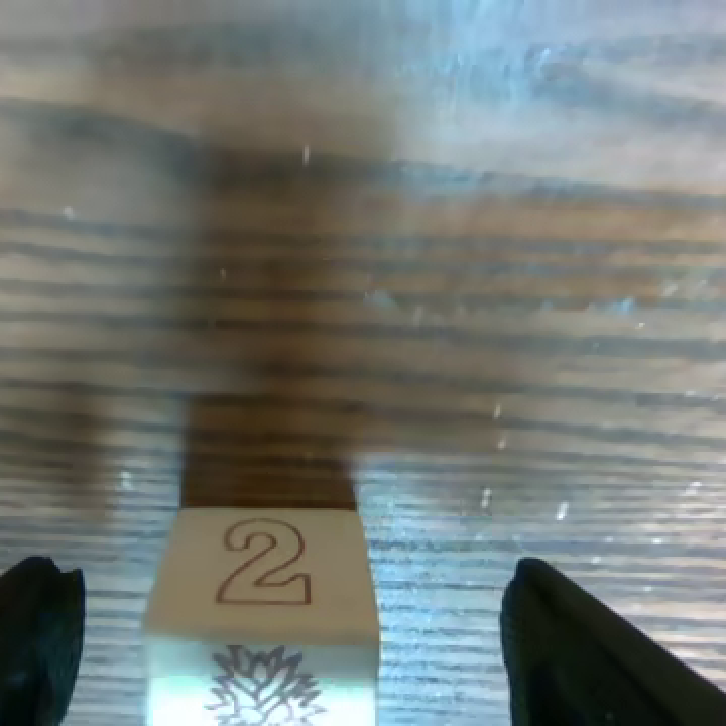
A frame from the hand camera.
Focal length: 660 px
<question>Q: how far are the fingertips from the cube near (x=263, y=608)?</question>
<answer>1.0 cm</answer>
